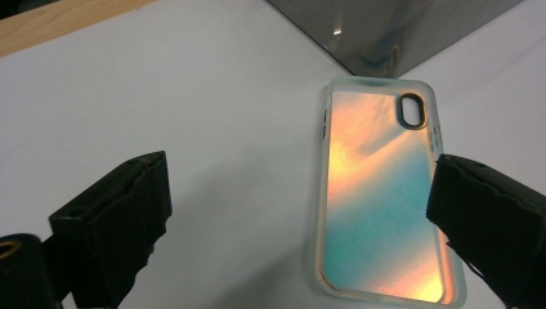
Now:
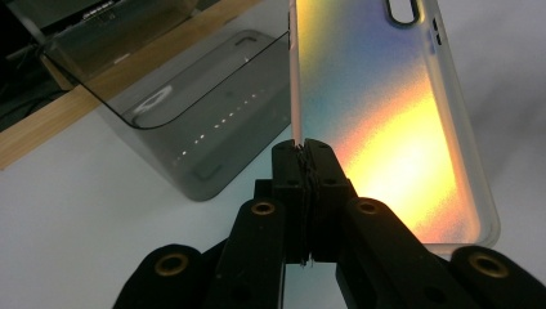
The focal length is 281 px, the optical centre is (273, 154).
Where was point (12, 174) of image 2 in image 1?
[148, 15]
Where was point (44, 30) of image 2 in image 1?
out of view
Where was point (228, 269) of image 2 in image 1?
on the gripper
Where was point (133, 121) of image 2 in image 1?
out of view
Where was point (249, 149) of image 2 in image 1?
[438, 42]
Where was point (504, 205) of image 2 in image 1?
out of view
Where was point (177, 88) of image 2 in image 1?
out of view
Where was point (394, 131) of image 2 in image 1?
out of view
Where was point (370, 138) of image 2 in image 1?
out of view
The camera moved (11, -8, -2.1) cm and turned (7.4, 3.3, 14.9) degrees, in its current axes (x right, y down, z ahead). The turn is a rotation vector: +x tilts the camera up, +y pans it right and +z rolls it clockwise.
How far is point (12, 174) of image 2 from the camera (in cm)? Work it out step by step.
In image 1: (148, 15)
Lens distortion: small
Without the rotation = (148, 15) rotated by (-7.4, -3.3, -14.9) degrees = (108, 91)
Disparity in x = 108 − 12 = 96 px
Pixels from centre = 108 − 273 = -165 px
Depth = (focal length × move right − pixels from centre × move ahead) ÷ disparity = (281 × 11 − (-165) × (-2.1)) ÷ 96 = (3091 − 346.5) ÷ 96 = 2744.5 ÷ 96 = 28.6 cm
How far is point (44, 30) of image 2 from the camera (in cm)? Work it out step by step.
In image 1: out of view, so can't triangulate
Depth by eye ≈ 129.5 cm
